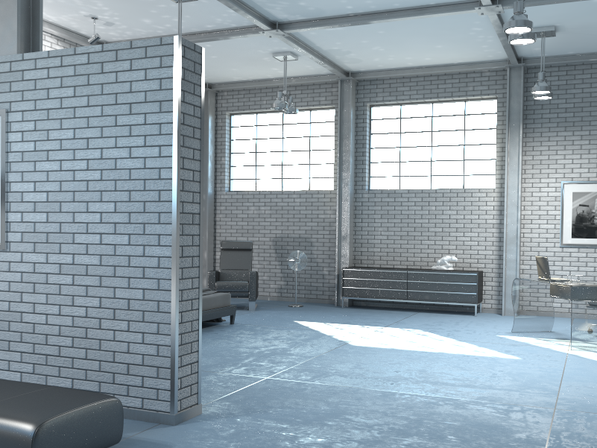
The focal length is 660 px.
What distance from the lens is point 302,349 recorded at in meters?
7.08

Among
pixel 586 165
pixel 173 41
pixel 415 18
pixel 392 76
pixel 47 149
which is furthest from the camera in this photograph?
pixel 392 76

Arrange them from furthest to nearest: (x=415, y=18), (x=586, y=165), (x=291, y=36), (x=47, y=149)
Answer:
(x=586, y=165) → (x=291, y=36) → (x=415, y=18) → (x=47, y=149)

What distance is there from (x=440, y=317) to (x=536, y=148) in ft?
10.1

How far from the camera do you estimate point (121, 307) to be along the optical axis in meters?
4.45

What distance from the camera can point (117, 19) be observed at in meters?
8.83

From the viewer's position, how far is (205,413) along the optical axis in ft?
14.9

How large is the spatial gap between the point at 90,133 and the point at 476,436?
322 centimetres

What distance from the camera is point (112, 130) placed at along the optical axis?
4.50 meters

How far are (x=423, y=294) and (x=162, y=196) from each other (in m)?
6.88

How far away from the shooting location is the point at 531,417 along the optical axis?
14.6ft

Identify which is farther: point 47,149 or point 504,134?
point 504,134

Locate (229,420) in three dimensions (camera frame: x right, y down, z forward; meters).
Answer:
(-0.45, 1.31, 4.37)

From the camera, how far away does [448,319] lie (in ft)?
31.8

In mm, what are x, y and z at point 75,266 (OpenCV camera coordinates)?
(-1533, 294, 4618)

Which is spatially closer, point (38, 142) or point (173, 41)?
point (173, 41)

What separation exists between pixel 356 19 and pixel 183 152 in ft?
15.6

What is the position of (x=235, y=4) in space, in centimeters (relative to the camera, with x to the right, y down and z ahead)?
(-73, -259, 792)

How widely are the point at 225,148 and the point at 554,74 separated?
5.94 m

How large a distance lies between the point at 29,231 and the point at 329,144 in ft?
25.3

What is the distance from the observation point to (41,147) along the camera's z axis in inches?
187

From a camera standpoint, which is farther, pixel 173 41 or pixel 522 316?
pixel 522 316

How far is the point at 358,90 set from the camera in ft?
37.8
